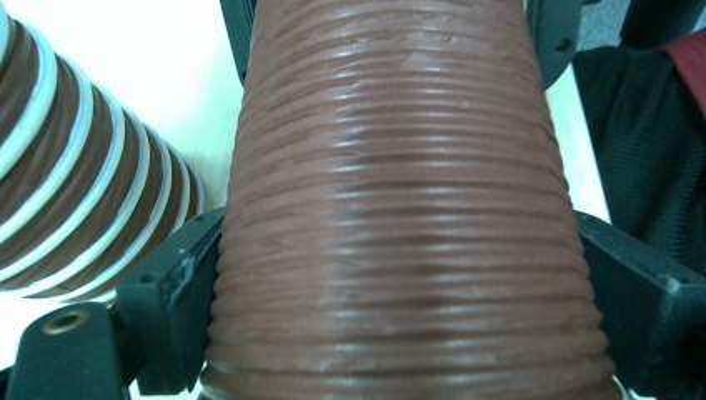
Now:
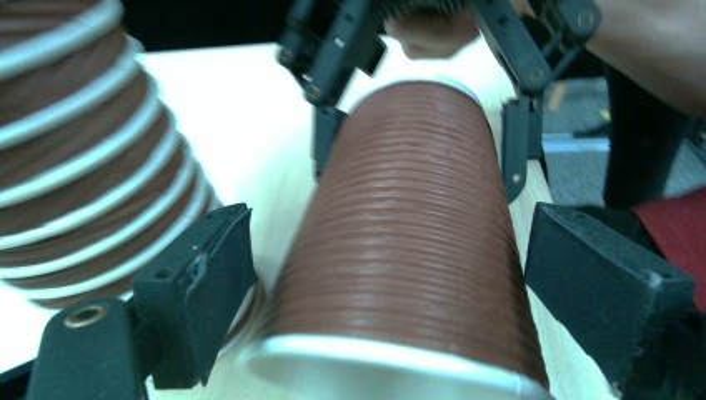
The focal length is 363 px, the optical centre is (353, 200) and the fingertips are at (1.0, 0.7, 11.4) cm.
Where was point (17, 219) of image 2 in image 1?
out of view
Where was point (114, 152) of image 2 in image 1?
out of view
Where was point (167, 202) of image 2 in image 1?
out of view
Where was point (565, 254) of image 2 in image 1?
[636, 190]
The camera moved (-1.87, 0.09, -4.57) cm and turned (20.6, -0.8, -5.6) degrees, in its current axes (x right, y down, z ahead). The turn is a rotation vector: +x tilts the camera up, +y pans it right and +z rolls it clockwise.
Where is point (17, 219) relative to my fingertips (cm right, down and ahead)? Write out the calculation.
In image 1: out of view, so can't triangulate
Depth by eye ≈ 10.9 cm
Right of the camera = (x − centre x) × depth ÷ focal length = (17 − 353) × 10.9 ÷ 363 = -10.1 cm
Down from the camera = (y − centre y) × depth ÷ focal length = (219 − 200) × 10.9 ÷ 363 = 0.6 cm
Offset = (right, down, depth) − fingertips = (-10.1, 0.6, 10.9) − (1.0, 0.7, 11.4) = (-11.1, -0.1, -0.5) cm
Between the fingers? no
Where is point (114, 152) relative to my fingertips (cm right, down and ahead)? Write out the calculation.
In image 1: out of view, so can't triangulate
Depth by eye ≈ 11.5 cm
Right of the camera = (x − centre x) × depth ÷ focal length = (114 − 353) × 11.5 ÷ 363 = -7.6 cm
Down from the camera = (y − centre y) × depth ÷ focal length = (152 − 200) × 11.5 ÷ 363 = -1.5 cm
Offset = (right, down, depth) − fingertips = (-7.6, -1.5, 11.5) − (1.0, 0.7, 11.4) = (-8.6, -2.2, 0.1) cm
Between the fingers? no
